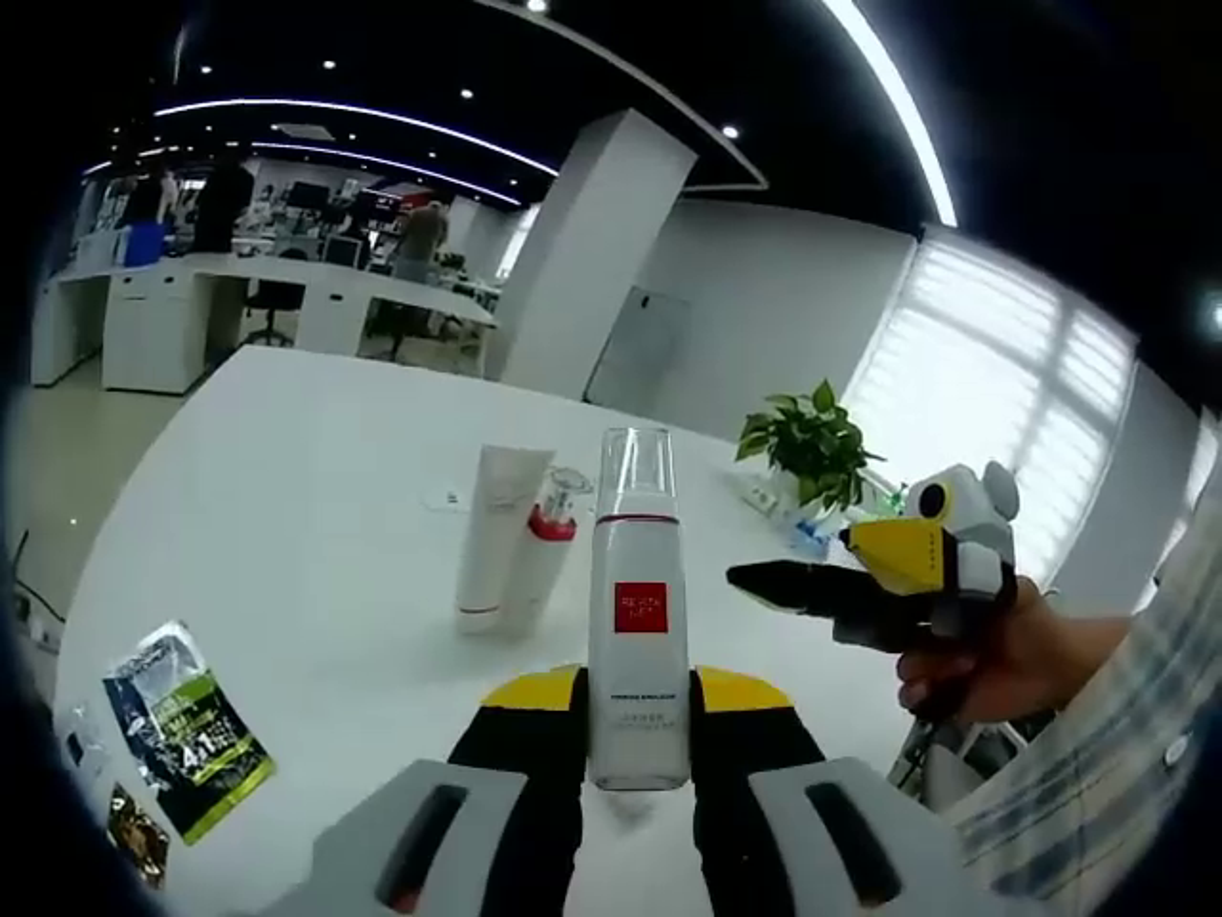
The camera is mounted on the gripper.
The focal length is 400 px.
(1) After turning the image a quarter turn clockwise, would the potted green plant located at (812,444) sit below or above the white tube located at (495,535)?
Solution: below
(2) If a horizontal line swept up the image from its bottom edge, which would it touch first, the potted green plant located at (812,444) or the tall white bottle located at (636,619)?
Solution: the tall white bottle
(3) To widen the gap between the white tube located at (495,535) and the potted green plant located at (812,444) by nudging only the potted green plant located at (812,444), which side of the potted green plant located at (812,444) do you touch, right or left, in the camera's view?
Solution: left
